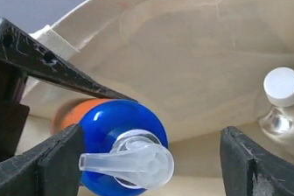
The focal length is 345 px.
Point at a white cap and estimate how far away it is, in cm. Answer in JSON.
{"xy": [283, 84], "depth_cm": 29.3}
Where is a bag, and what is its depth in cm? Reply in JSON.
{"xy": [229, 31], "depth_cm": 29.2}
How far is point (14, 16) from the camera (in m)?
0.61
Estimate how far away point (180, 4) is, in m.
0.27
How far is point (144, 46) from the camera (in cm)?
31.7
